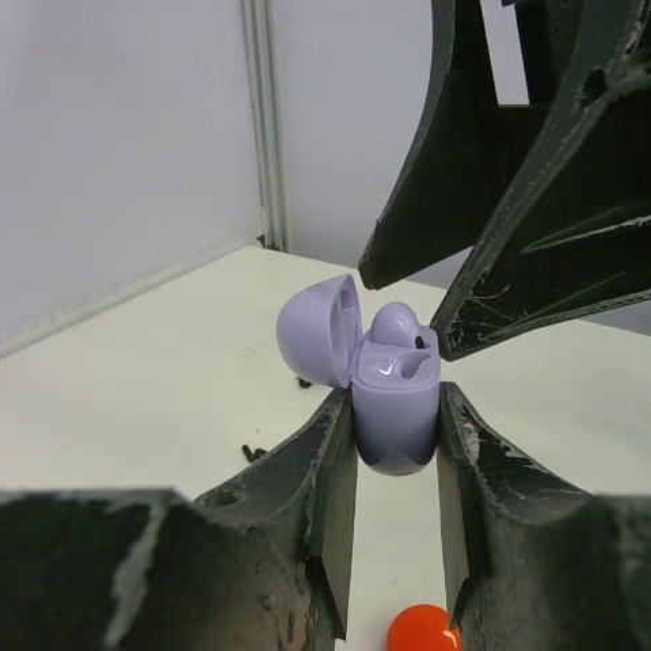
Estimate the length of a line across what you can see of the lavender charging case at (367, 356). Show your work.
Real size ≈ 4.6 cm
Opposite edges: (312, 286), (434, 442)
Size in the image = √((434 − 312)² + (442 − 286)²) = 198 px
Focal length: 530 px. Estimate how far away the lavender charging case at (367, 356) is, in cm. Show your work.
Distance = focal length × real size / size in the image = 530 × 4.6 / 198 = 12.3 cm
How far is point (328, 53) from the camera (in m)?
0.796
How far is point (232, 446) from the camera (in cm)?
48.5
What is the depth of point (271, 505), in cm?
7.0
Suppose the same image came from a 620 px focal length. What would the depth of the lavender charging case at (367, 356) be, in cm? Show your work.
Distance = focal length × real size / size in the image = 620 × 4.6 / 198 = 14.4 cm
